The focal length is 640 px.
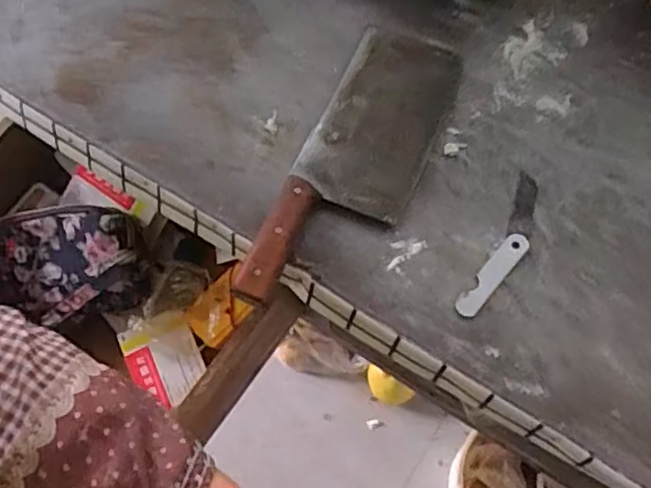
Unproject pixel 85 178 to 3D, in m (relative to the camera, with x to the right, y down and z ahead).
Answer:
(-0.261, -0.071, 0.696)

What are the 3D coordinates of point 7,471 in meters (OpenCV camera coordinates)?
(-0.133, 0.095, 0.267)

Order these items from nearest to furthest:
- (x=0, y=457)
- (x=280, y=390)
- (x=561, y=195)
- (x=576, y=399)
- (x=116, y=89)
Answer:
1. (x=0, y=457)
2. (x=576, y=399)
3. (x=561, y=195)
4. (x=116, y=89)
5. (x=280, y=390)

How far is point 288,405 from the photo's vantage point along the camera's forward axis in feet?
4.243

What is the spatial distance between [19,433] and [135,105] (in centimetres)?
40.4

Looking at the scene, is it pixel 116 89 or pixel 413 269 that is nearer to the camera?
pixel 413 269

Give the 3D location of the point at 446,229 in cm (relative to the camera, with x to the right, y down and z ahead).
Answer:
(10.4, -1.2, 54.6)

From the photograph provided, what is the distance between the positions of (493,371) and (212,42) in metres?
0.400

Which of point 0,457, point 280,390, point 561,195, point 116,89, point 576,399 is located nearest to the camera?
point 0,457

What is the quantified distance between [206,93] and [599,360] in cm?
41.6

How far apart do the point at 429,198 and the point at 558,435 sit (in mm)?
216

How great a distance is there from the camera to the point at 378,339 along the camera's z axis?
1.733 feet

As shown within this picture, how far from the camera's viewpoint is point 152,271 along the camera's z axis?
0.699 meters

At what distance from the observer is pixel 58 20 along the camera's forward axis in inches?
25.28

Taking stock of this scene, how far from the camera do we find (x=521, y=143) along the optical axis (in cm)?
58.3

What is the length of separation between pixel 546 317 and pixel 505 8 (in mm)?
310

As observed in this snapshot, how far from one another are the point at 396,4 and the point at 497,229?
260 millimetres

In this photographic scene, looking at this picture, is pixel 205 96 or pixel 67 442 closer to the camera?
pixel 67 442

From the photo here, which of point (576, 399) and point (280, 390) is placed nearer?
point (576, 399)

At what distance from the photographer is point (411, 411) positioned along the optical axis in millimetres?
1273

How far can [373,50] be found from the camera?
0.620 metres

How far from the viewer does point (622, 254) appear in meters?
0.536

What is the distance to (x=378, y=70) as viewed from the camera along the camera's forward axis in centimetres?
61.3
